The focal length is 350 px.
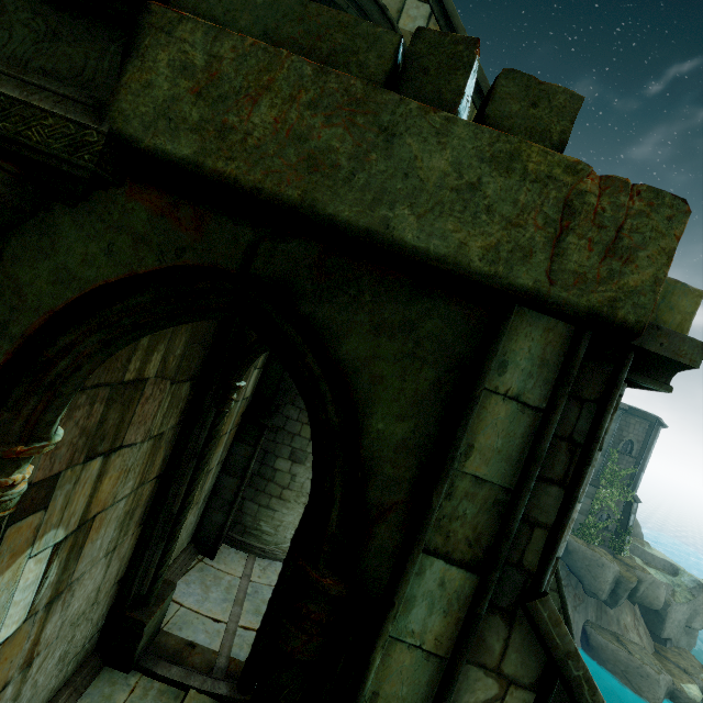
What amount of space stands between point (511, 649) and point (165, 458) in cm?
554

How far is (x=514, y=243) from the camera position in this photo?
1.81m

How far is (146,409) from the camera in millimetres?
4648

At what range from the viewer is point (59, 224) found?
6.59ft

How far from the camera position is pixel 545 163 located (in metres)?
1.81

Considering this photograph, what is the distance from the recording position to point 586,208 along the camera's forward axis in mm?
1797

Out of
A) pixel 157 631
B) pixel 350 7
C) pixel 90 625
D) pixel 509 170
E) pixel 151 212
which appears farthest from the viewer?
pixel 157 631

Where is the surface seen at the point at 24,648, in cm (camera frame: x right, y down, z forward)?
(-372, 338, 400)

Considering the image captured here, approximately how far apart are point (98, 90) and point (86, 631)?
23.4 feet

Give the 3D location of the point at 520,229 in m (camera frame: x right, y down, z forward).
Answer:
(0.87, -0.63, 1.81)

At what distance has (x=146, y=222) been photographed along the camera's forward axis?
2004mm

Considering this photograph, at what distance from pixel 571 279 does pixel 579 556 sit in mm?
27460

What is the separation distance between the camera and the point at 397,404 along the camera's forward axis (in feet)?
6.52

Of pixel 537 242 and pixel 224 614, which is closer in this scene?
pixel 537 242

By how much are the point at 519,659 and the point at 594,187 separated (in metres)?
2.60

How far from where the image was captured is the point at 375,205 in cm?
183

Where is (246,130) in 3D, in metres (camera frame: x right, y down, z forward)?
(-0.54, -1.14, 1.82)

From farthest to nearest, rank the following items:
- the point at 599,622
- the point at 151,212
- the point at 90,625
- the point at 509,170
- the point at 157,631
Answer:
the point at 599,622 → the point at 157,631 → the point at 90,625 → the point at 151,212 → the point at 509,170

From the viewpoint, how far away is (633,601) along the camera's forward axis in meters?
22.7

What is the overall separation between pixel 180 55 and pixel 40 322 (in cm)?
165

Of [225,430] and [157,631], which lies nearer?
[157,631]

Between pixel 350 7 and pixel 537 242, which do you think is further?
pixel 350 7

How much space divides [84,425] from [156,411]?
136cm
